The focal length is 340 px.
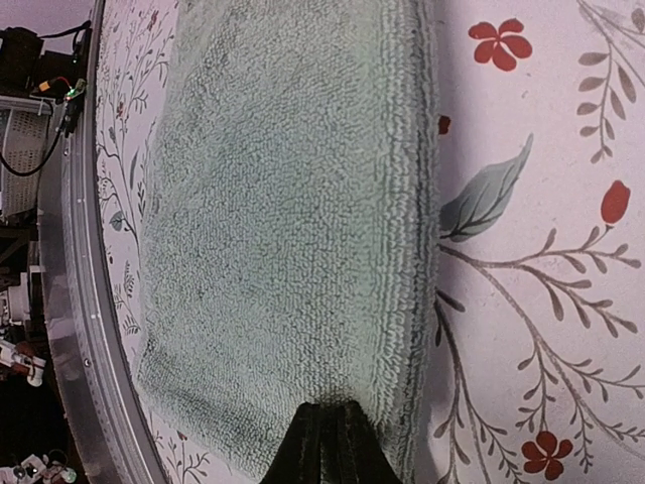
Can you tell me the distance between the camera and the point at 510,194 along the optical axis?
7.1cm

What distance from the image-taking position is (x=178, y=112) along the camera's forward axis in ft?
0.499

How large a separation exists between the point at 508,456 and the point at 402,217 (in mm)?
69

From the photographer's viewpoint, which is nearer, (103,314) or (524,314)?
(524,314)

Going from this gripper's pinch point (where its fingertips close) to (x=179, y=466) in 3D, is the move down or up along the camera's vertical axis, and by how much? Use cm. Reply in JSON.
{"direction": "down", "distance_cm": 9.4}

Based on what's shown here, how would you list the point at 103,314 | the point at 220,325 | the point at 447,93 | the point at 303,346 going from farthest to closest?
1. the point at 103,314
2. the point at 220,325
3. the point at 303,346
4. the point at 447,93

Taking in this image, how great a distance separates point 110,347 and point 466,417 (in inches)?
11.18

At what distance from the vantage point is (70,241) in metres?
0.330

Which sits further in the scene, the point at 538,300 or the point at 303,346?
the point at 303,346

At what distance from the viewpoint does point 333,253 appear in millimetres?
94

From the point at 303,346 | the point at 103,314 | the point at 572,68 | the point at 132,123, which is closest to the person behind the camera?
the point at 572,68

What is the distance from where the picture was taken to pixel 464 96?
0.252ft

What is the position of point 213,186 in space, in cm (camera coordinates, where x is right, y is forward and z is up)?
(-4.4, 13.0, 2.1)

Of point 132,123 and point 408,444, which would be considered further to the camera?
point 132,123

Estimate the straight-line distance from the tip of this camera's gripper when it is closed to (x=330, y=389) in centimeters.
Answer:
0.9

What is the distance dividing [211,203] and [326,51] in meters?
0.072

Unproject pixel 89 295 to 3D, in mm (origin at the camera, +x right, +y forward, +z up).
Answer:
(-231, 281, -55)

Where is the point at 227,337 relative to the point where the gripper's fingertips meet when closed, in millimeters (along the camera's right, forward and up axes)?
(-38, 31, 15)

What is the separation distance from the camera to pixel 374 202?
3.39 inches

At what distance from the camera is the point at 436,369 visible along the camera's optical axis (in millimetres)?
81

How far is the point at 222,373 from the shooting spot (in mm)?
128

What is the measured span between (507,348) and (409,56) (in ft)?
0.250

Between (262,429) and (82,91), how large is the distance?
1.461 feet

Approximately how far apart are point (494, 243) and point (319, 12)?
92 mm

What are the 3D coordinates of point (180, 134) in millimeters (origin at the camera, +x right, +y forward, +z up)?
(-68, 150, 50)

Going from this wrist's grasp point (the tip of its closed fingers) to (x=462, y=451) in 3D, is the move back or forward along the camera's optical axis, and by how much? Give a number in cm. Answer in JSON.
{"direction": "back", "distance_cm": 1.8}

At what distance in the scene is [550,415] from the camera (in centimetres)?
6.2
